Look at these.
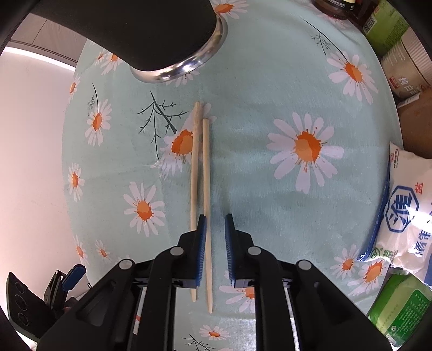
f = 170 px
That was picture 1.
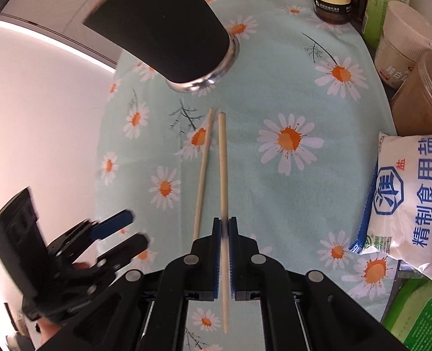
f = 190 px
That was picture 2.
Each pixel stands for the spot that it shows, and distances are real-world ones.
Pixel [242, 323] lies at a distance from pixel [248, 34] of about 36.4 cm.
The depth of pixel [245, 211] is 17.7 cm.
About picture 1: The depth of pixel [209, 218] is 13.2 cm.
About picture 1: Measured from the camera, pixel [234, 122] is 12.2 cm away.
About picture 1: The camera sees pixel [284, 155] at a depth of 11.4 cm.
